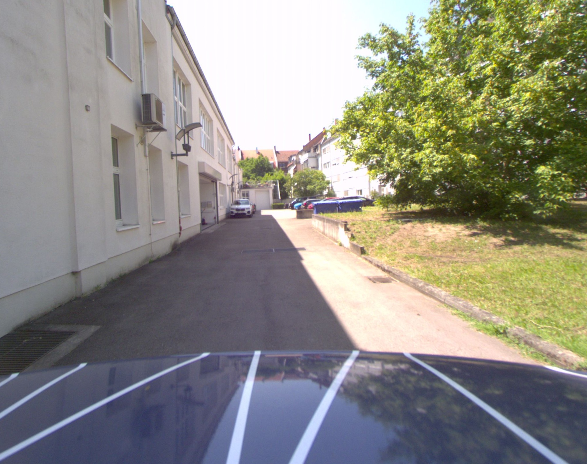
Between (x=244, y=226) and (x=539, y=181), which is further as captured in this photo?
(x=244, y=226)

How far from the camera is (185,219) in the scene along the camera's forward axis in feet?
38.3

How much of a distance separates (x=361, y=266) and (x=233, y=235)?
26.4ft

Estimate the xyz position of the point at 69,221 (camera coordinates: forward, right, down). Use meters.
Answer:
(4.22, -3.58, -0.15)

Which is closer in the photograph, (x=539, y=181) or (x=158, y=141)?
(x=539, y=181)

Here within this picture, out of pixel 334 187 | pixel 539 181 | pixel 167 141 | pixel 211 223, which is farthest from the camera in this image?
pixel 334 187

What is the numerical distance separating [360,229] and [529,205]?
4.25 meters

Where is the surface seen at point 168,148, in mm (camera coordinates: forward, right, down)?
(9365, -4358, -2856)

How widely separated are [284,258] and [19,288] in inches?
249

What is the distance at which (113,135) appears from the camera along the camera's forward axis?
5.89 m

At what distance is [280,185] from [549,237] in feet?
184

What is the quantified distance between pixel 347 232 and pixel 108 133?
7.19 m

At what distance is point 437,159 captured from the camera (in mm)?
8149

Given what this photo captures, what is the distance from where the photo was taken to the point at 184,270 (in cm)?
749

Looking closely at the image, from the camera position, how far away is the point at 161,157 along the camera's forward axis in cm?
863

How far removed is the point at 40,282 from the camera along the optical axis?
376 centimetres

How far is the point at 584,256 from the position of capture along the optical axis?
6.09m

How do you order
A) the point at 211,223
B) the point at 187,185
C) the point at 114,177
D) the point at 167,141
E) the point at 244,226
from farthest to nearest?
the point at 211,223, the point at 244,226, the point at 187,185, the point at 167,141, the point at 114,177

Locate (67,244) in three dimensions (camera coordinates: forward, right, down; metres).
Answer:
(4.24, -3.61, 0.22)

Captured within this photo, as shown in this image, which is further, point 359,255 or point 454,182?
point 454,182

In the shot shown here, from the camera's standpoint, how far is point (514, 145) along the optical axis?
25.3 feet

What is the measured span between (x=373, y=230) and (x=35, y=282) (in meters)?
8.26

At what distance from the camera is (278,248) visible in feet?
34.1
